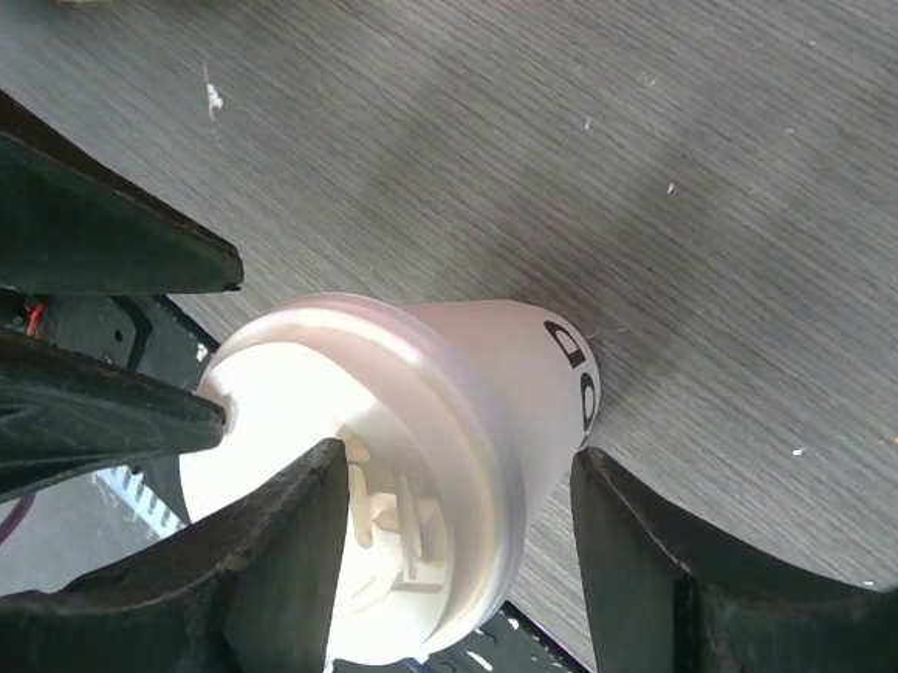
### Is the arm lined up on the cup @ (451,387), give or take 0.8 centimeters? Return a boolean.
false

